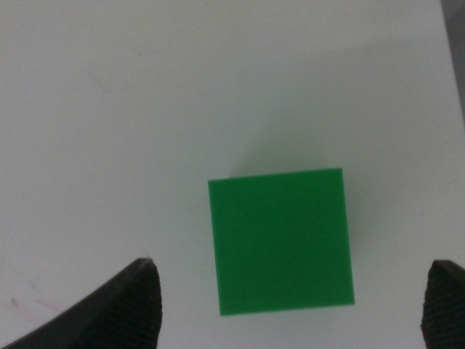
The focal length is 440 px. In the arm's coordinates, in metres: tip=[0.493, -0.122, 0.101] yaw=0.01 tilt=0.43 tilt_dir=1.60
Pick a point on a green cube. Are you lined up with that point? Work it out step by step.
Green cube: pixel (280, 240)
Going straight down, the gripper lands at: (287, 275)
Offset right in the picture ≈ -0.002 m
Offset up in the picture ≈ 0.013 m
Picture right, in the arm's axes = (cos(yaw), sin(yaw)) = (cos(0.01), sin(0.01)) = (1.000, 0.010)
Picture up, in the arm's axes = (-sin(yaw), cos(yaw)) = (-0.010, 1.000)
Move = offset right * picture right + offset up * picture up = -0.002 * (1.000, 0.010) + 0.013 * (-0.010, 1.000) = (-0.002, 0.013) m
New position = tip + move = (0.493, -0.122) + (-0.002, 0.013) = (0.491, -0.109) m
Length of the move = sqrt((-0.002)^2 + 0.013^2) = 0.013 m
Lined up (within 0.02 m)? 0.013 < 0.02, so yes
